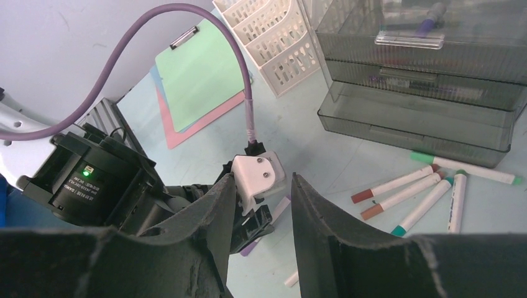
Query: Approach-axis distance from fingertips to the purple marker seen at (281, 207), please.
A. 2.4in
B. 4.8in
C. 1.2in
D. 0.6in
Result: B
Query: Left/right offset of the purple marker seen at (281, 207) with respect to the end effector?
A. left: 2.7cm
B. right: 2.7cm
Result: B
